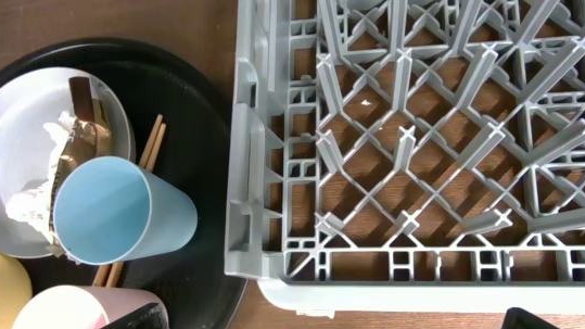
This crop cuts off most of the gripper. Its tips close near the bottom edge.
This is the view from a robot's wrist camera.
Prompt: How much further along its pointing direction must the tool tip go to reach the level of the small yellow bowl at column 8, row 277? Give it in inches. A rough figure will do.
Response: 7 inches.

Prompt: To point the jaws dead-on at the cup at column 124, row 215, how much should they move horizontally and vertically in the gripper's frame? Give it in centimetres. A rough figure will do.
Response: 18 centimetres left and 7 centimetres down.

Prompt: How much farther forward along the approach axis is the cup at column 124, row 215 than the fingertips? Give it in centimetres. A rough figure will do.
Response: 19 centimetres.

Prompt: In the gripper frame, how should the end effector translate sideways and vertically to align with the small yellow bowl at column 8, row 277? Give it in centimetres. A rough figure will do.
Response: 29 centimetres left and 13 centimetres down.

